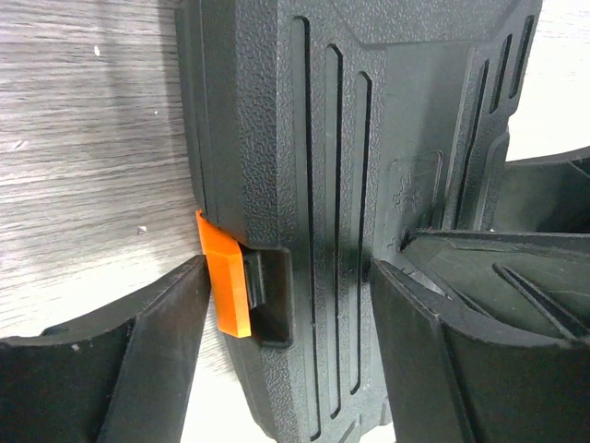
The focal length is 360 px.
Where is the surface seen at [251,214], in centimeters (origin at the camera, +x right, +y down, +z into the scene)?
(-1.3, -0.3, 10.9)

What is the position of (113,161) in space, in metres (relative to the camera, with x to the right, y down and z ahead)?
(-0.072, -0.024, 0.142)

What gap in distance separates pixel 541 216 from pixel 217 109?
19.5 centimetres

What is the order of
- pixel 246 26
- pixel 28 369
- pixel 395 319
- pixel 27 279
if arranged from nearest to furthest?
pixel 28 369 → pixel 246 26 → pixel 395 319 → pixel 27 279

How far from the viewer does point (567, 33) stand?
0.279m

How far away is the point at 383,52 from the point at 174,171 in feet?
0.316

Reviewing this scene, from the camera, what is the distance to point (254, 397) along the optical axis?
0.518 ft

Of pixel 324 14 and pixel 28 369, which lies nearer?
pixel 28 369

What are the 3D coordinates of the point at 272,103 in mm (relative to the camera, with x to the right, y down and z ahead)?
(-6, -32, 96)

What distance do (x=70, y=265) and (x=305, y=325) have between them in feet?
0.325

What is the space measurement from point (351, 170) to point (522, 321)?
0.300ft

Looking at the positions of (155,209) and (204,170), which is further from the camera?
(155,209)

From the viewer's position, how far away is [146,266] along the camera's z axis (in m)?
0.165

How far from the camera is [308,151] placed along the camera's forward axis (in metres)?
0.107

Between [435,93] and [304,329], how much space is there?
0.323 feet

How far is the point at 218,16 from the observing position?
90 mm

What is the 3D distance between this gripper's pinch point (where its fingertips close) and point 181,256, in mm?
57

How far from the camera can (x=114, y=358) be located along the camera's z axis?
7.0 centimetres

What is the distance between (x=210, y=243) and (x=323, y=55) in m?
0.070

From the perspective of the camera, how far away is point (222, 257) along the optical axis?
0.389ft

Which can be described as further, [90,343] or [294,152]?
[294,152]

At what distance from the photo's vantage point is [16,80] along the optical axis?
0.386ft

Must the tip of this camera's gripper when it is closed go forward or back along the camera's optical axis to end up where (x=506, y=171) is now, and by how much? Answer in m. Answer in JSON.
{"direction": "forward", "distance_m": 0.053}

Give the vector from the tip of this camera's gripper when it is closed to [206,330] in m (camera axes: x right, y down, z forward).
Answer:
(-0.046, 0.042, 0.047)

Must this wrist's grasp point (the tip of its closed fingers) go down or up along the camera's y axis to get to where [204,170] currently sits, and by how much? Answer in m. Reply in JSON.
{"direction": "up", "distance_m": 0.034}

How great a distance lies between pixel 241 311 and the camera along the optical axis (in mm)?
126

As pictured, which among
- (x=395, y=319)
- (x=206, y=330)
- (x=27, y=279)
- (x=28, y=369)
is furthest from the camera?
(x=206, y=330)
